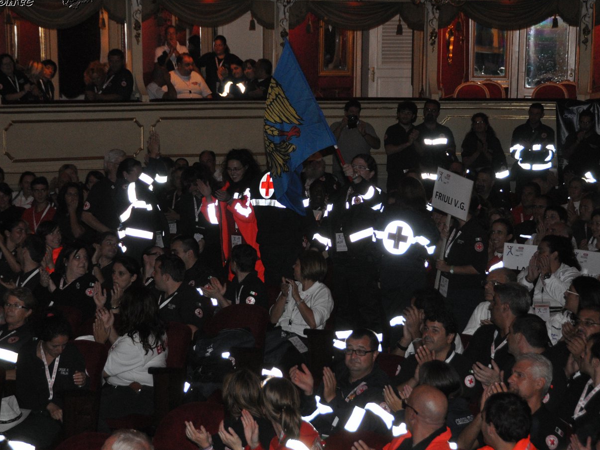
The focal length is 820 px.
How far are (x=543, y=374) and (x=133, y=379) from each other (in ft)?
8.74

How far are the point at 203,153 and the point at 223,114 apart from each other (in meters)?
3.18

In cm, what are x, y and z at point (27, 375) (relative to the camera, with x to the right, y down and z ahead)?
(-176, 97, 522)

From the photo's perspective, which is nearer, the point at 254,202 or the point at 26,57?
the point at 254,202

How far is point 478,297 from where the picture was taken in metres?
6.94

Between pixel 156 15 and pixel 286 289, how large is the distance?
10.3 metres

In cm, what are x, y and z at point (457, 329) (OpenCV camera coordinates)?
(104, 69, 543)

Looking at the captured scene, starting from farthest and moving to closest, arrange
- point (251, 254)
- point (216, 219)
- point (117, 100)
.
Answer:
point (117, 100), point (216, 219), point (251, 254)

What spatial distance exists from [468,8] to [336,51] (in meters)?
4.60

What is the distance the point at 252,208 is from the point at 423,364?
3.39m

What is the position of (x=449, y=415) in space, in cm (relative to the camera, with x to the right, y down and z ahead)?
(83, 106, 453)

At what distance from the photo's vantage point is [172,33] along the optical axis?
1426 centimetres

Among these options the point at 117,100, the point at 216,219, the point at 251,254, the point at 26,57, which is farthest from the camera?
the point at 26,57

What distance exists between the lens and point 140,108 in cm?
1316

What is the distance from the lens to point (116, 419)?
526 centimetres

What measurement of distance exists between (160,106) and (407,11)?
4.95 meters

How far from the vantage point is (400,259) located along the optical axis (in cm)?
700

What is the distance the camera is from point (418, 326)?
5.42 metres

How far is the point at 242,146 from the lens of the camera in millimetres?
13883

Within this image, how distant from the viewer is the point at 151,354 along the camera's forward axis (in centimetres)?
546

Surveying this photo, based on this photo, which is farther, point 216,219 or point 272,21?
point 272,21

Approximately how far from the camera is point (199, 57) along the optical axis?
16201 mm
